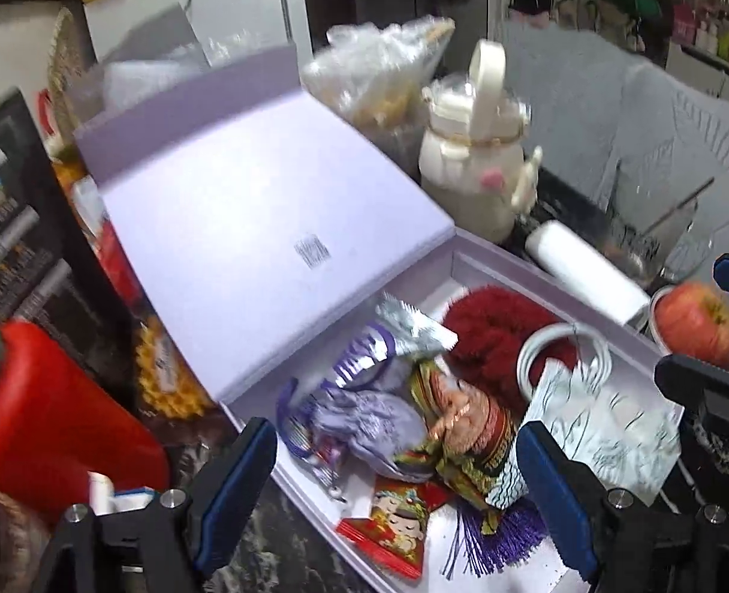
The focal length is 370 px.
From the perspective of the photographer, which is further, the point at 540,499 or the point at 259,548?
the point at 259,548

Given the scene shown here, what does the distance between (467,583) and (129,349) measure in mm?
301

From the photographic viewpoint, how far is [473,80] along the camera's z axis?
24.7cm

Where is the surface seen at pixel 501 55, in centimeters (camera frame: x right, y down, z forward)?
(9.9, -18.7, 22.4)

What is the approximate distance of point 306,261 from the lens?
0.251m

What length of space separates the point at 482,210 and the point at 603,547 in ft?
0.938

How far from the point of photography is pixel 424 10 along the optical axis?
2.164 m

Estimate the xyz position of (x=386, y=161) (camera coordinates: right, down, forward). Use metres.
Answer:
(0.018, -0.118, 0.305)

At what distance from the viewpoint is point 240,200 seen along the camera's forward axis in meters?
0.262

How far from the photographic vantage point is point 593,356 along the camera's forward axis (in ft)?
0.700

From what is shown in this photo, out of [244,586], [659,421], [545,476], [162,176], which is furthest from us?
[162,176]

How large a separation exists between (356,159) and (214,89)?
0.150 meters

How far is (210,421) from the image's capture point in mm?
244

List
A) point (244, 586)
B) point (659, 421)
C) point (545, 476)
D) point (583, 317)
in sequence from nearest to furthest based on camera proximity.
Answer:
point (545, 476), point (659, 421), point (244, 586), point (583, 317)

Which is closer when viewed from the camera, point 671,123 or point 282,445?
point 282,445

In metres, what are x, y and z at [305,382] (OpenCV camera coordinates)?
(-0.040, 0.057, 0.240)

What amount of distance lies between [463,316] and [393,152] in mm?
239

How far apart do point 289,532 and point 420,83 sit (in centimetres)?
42.4

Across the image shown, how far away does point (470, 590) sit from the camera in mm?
155

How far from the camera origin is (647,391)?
203mm

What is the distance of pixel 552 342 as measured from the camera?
20.8cm

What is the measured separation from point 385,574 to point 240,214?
0.848 feet

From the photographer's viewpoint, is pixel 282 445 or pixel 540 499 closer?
pixel 540 499
